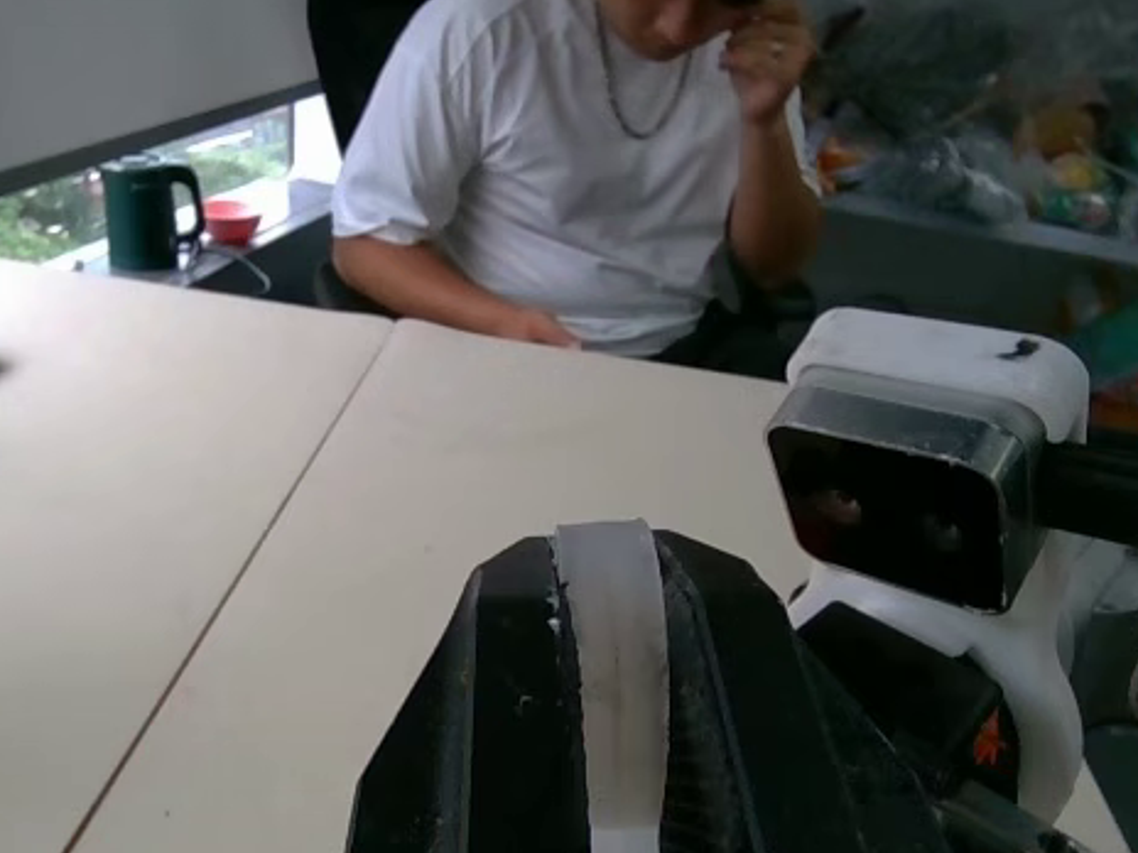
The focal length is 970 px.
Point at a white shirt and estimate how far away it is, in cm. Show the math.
Pixel: (577, 148)
Edges: (393, 51), (730, 200)
Size in the image = √((730 - 393)² + (200 - 51)²) = 368 px
Actual size ≈ 38.9 cm
Distance from the camera = focal length × actual size / size in the image = 970 × 38.9 / 368 = 102.5 cm
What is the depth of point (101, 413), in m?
0.55
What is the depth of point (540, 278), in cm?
104.4
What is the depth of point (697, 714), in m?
0.07
